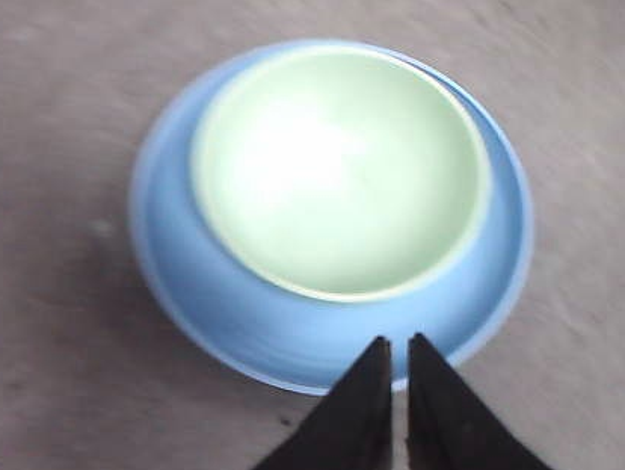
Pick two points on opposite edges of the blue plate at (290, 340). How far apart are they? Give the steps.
Actual size ≈ 19.8 cm
Edges: (132, 231), (528, 200)
Apparent size = √((528 − 132)² + (231 − 200)²) = 397 px
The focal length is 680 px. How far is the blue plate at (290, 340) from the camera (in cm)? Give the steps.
Depth = focal length × actual size / apparent size = 680 × 19.8 / 397 = 33.9 cm
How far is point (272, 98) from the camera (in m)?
0.35
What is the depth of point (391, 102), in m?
0.36
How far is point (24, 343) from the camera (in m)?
0.32
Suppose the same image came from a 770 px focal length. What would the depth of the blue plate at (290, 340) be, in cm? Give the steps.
Depth = focal length × actual size / apparent size = 770 × 19.8 / 397 = 38.4 cm
